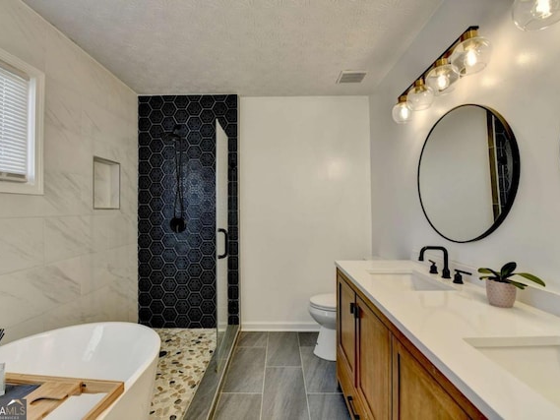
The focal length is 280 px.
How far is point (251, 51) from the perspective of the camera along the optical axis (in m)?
2.17

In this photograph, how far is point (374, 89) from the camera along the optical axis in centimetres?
283

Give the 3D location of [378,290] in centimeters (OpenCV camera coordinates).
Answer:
(47, 39, 132)

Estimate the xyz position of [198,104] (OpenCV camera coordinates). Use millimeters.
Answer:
(-886, -1142, 2989)

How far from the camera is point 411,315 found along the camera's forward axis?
101 cm

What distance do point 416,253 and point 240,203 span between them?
178 cm

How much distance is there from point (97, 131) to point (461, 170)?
270 centimetres

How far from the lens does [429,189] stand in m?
1.83

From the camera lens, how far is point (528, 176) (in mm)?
1135

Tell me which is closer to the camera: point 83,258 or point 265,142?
point 83,258

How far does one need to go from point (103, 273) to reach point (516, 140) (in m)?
2.94

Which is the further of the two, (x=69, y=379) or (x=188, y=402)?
(x=188, y=402)

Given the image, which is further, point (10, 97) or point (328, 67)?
point (328, 67)

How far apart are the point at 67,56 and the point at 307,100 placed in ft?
6.89

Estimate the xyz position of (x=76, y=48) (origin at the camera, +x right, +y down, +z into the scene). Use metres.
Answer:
(-1.53, -1.21, 2.06)

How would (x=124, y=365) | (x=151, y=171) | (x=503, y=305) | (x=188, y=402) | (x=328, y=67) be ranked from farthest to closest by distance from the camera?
1. (x=151, y=171)
2. (x=328, y=67)
3. (x=188, y=402)
4. (x=124, y=365)
5. (x=503, y=305)

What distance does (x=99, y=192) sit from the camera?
2.57 m

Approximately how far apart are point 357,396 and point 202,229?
6.94 ft

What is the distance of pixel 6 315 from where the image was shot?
59.5 inches

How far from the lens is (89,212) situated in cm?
220

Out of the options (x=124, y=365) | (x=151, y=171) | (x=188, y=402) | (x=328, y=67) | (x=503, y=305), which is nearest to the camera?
(x=503, y=305)

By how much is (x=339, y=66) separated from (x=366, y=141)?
90 cm

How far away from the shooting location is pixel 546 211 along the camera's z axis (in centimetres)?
106
